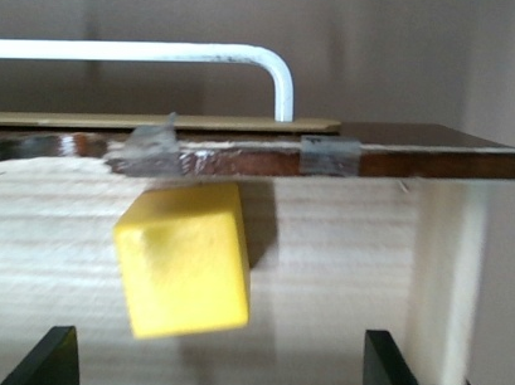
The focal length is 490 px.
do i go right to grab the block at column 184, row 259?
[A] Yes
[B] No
B
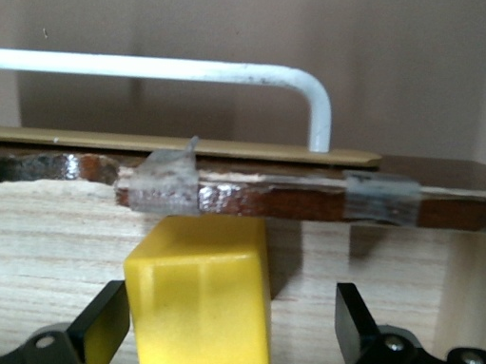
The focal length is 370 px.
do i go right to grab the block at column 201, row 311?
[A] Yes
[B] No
B
